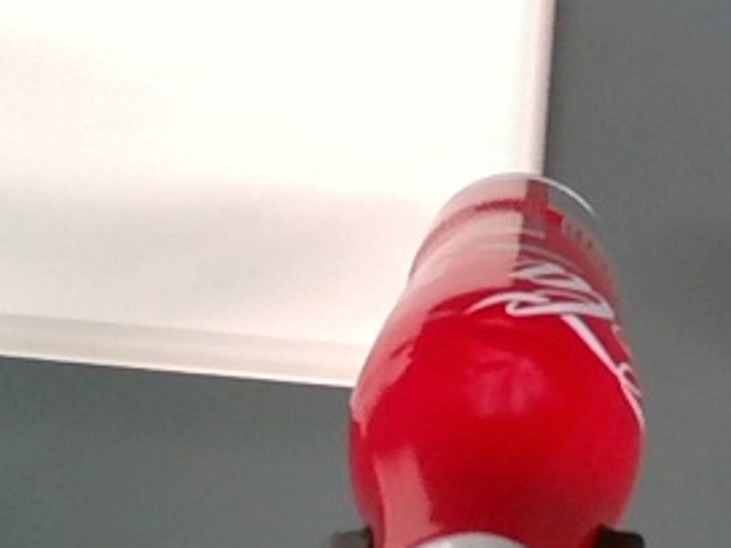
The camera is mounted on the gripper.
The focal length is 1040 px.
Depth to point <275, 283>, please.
Roughly 50.3 cm.
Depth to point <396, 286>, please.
Roughly 49.2 cm.
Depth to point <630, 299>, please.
Roughly 47.5 cm.
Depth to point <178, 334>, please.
Roughly 51.9 cm.
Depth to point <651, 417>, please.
Roughly 49.1 cm.
